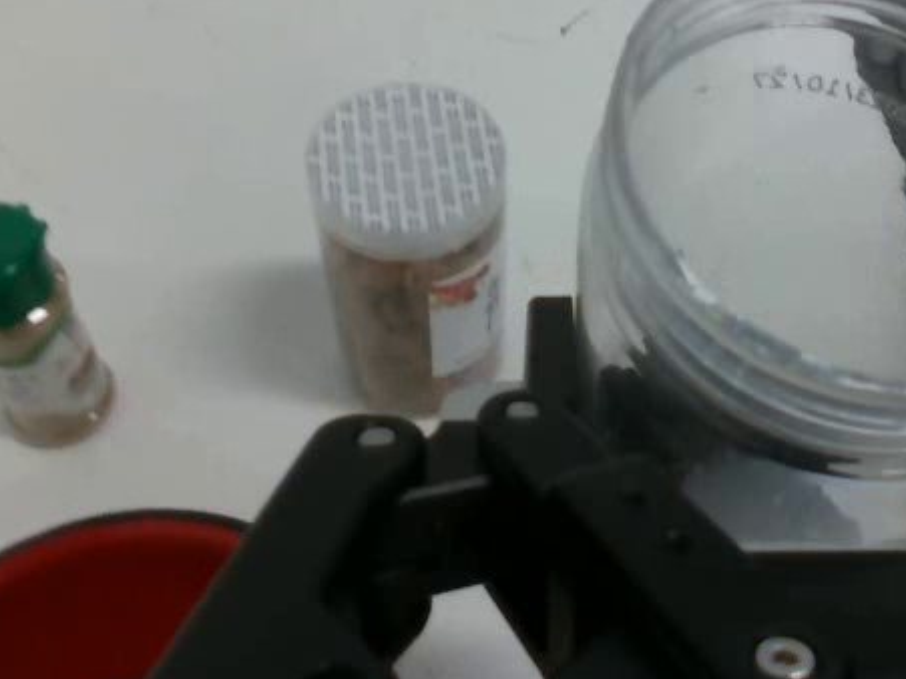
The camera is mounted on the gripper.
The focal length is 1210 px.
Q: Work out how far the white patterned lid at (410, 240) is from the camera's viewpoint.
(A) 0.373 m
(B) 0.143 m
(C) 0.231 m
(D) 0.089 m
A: A
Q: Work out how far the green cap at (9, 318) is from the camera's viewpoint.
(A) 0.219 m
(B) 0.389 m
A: B
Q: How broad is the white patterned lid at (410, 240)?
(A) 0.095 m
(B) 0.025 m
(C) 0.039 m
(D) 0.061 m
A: D
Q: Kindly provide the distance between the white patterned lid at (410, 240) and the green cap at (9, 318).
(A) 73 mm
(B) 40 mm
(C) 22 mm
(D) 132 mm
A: D
